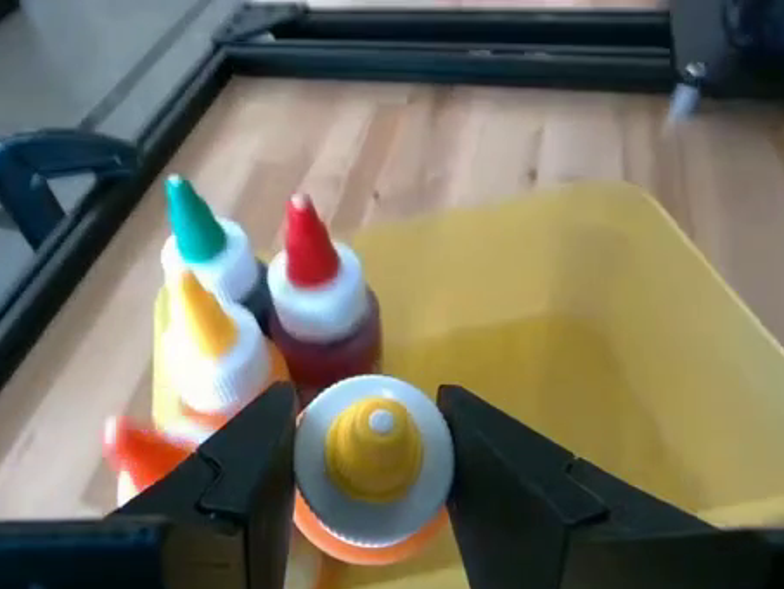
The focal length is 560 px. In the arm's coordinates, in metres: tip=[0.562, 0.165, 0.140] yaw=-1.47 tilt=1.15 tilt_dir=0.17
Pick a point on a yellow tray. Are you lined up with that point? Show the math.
Yellow tray: at (739, 371)
Where the gripper would land if it went straight down: (379, 415)
Offset right in the picture ≈ 0.115 m
Offset up in the picture ≈ 0.052 m
Picture right, in the arm's axes = (cos(yaw), sin(yaw)) = (cos(-1.47), sin(-1.47)) = (0.101, -0.995)
Picture up, in the arm's axes = (-sin(yaw), cos(yaw)) = (0.995, 0.101)
Move = offset right * picture right + offset up * picture up = 0.115 * (0.101, -0.995) + 0.052 * (0.995, 0.101) = (0.063, -0.109) m
New position = tip + move = (0.562, 0.165) + (0.063, -0.109) = (0.625, 0.056) m
Length of the move = sqrt(0.063^2 + (-0.109)^2) = 0.126 m
Lined up (within 0.02 m)? 0.126 >= 0.02, so no
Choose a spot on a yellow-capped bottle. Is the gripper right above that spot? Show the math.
Yellow-capped bottle: at (371, 454)
Where the gripper would land if it went straight down: (379, 415)
Offset right in the picture ≈ -0.002 m
Offset up in the picture ≈ -0.018 m
Picture right, in the arm's axes = (cos(yaw), sin(yaw)) = (cos(-1.47), sin(-1.47)) = (0.101, -0.995)
Picture up, in the arm's axes = (-sin(yaw), cos(yaw)) = (0.995, 0.101)
Move = offset right * picture right + offset up * picture up = -0.002 * (0.101, -0.995) + (-0.018) * (0.995, 0.101) = (-0.018, 0.000) m
New position = tip + move = (0.562, 0.165) + (-0.018, 0.000) = (0.544, 0.165) m
Length of the move = sqrt((-0.018)^2 + 0.000^2) = 0.018 m
Lined up (within 0.02 m)? 0.018 < 0.02, so yes
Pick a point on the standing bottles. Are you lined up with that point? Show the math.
Standing bottles: at (263, 295)
Where the gripper would land if it went straight down: (379, 415)
Offset right in the picture ≈ -0.035 m
Offset up in the picture ≈ 0.066 m
Picture right, in the arm's axes = (cos(yaw), sin(yaw)) = (cos(-1.47), sin(-1.47)) = (0.101, -0.995)
Picture up, in the arm's axes = (-sin(yaw), cos(yaw)) = (0.995, 0.101)
Move = offset right * picture right + offset up * picture up = -0.035 * (0.101, -0.995) + 0.066 * (0.995, 0.101) = (0.062, 0.041) m
New position = tip + move = (0.562, 0.165) + (0.062, 0.041) = (0.624, 0.206) m
Length of the move = sqrt(0.062^2 + 0.041^2) = 0.074 m
Lined up (within 0.02 m)? 0.074 >= 0.02, so no
